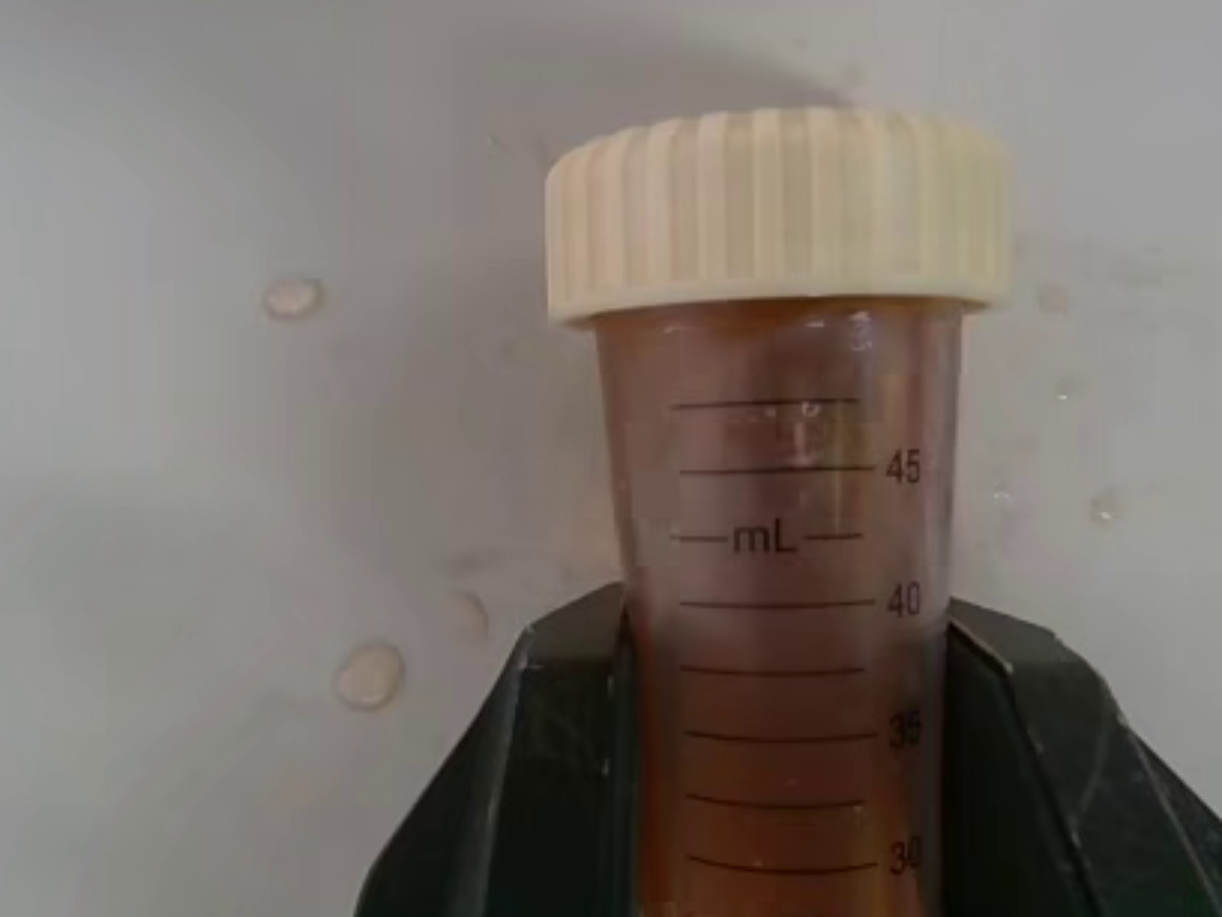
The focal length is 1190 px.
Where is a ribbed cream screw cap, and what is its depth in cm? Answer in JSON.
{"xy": [810, 199], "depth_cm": 7.7}
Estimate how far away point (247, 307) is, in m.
0.11
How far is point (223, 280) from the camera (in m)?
0.11
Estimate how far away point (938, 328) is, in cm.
8.6
